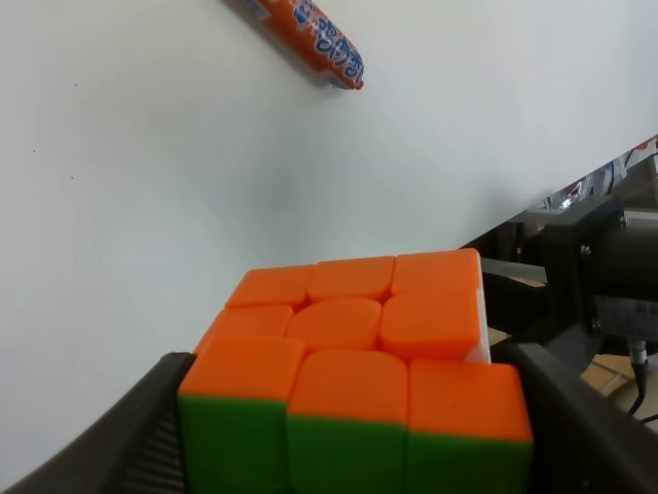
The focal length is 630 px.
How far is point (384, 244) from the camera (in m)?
0.483
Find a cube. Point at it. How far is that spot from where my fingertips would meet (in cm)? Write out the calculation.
Where the fingertips would meet: pixel (351, 394), depth ≈ 12.0 cm
Cube: pixel (350, 329), depth ≈ 11.1 cm
Forward = object depth - fingertip depth = 11.1 - 12.0 = -0.9 cm
Right of the fingertips ≈ 0.0 cm
Down from the fingertips ≈ -1.3 cm
Distance = sqrt(forward^2 + right^2 + down^2) = sqrt((-0.9)^2 + 0.0^2 + (-1.3)^2) = 1.6 cm
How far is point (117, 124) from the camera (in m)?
0.339
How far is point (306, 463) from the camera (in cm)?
9.6
